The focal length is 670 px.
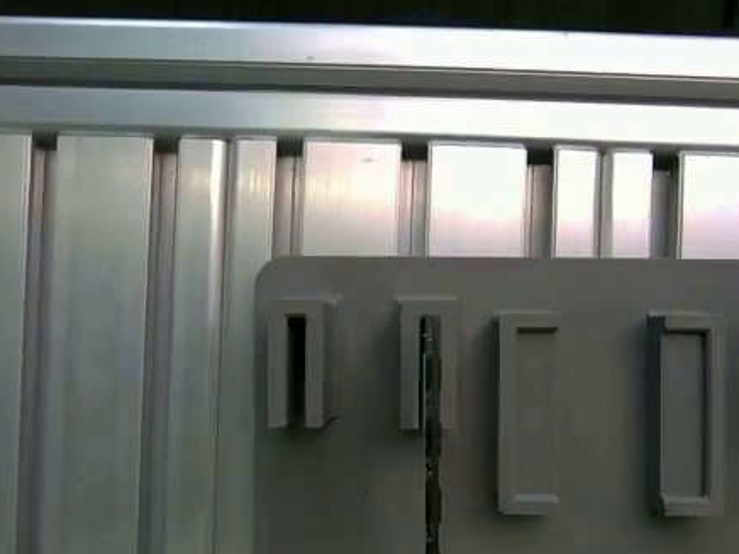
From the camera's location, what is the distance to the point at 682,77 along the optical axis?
0.698 feet

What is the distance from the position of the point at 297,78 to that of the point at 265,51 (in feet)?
0.043

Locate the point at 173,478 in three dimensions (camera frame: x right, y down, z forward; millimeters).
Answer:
(-61, 63, 207)

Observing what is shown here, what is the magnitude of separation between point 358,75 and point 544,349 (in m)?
0.103

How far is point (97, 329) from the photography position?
21.2cm

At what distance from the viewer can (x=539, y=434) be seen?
19.0 cm

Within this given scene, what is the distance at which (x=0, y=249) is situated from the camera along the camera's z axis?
21.5 centimetres

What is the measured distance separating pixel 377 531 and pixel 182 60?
0.520 ft

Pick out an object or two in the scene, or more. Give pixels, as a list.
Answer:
- ram (431, 463)

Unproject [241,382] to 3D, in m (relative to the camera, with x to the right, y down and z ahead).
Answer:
(-0.040, 0.033, 0.208)

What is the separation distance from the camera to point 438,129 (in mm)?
214

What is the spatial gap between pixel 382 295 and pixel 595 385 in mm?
70

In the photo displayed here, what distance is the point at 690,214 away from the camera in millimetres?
210

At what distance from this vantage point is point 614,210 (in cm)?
21.1

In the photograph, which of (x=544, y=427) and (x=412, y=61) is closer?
(x=544, y=427)

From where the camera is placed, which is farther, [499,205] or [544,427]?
[499,205]

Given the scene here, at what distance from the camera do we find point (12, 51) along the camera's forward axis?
0.719 ft
